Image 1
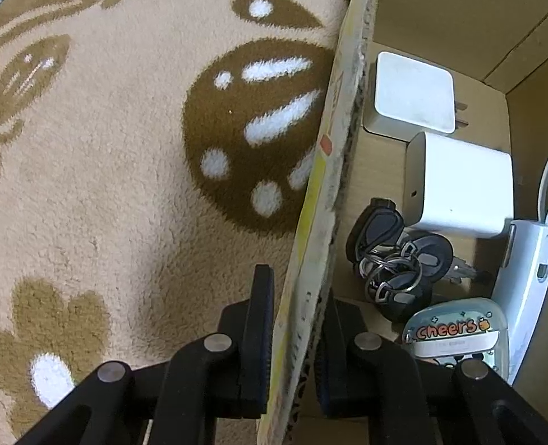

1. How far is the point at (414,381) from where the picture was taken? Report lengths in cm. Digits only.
6.5
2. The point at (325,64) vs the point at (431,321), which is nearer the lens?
point at (431,321)
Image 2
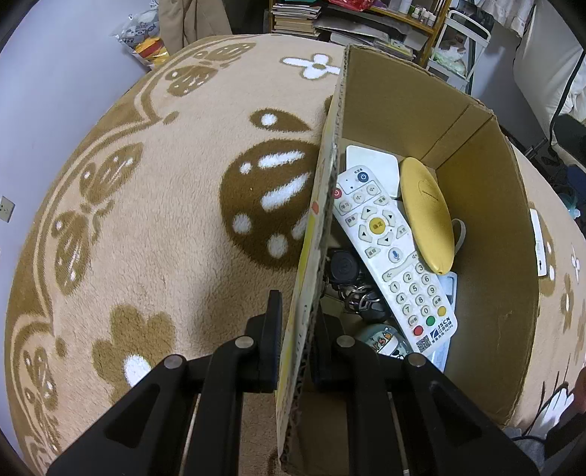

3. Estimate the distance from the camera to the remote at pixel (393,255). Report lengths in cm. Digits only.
14.0
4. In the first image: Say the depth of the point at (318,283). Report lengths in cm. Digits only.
7.6
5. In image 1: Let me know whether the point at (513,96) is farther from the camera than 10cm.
yes
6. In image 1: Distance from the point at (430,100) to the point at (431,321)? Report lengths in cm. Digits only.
11.8
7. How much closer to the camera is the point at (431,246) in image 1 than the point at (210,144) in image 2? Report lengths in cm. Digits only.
3.9
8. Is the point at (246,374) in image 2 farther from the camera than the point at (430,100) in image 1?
no
